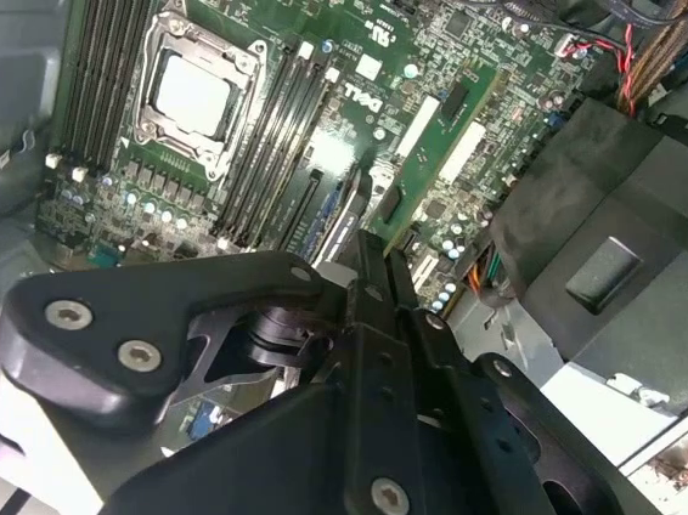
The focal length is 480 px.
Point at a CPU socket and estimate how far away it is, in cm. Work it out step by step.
Pixel: (199, 85)
Edges: (176, 151), (214, 34)
Size in the image = √((214 − 176)² + (151 − 34)²) = 123 px
True size ≈ 8.2 cm
Depth = focal length × true size ÷ size in the image = 480 × 8.2 ÷ 123 = 32.0 cm
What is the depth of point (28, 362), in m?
0.069
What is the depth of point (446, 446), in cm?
9.1
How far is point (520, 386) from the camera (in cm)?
11.8
